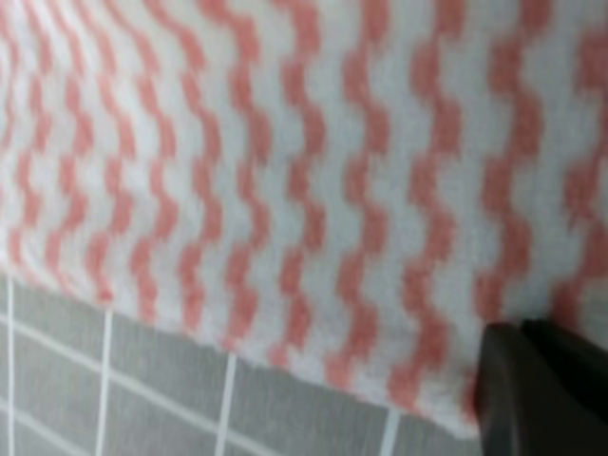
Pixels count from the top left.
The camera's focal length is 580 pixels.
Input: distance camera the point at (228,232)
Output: 15.3 cm
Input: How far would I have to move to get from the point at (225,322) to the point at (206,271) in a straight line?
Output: 1.5 cm
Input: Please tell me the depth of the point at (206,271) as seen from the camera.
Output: 15.5 cm
